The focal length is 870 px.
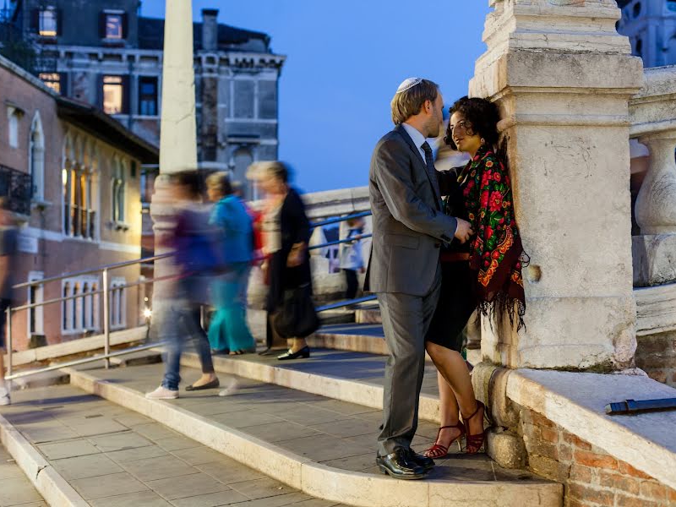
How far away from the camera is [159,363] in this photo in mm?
9731

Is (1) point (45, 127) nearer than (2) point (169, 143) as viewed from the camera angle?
No

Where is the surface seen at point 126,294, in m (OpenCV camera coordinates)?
(-7.93, 1.54, 32.58)

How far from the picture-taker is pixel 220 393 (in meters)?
6.79

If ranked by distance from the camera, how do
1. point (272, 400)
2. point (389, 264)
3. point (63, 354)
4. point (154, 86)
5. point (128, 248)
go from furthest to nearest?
point (154, 86), point (128, 248), point (63, 354), point (272, 400), point (389, 264)

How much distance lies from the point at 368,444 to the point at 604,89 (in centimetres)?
220

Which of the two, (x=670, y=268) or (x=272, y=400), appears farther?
(x=272, y=400)

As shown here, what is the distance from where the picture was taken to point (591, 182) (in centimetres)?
429

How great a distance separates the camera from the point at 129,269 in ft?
108

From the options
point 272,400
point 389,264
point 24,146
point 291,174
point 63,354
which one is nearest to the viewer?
point 389,264

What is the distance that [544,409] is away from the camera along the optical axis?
396cm

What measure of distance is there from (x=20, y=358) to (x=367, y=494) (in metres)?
8.28

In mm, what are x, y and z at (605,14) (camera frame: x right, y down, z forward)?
(1345, -1201, 4359)

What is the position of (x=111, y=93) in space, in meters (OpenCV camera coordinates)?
(-10.24, -7.23, 39.25)

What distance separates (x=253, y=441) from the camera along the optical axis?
4870mm

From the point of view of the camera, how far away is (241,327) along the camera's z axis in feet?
25.3

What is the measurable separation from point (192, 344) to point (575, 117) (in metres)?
3.80

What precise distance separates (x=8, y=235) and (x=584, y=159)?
5.04m

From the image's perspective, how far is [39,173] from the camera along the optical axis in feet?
81.6

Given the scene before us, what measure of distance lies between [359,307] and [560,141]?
6.16 metres

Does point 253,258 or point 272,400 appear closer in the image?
point 272,400

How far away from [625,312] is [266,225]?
4.09 m

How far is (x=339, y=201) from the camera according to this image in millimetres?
10516
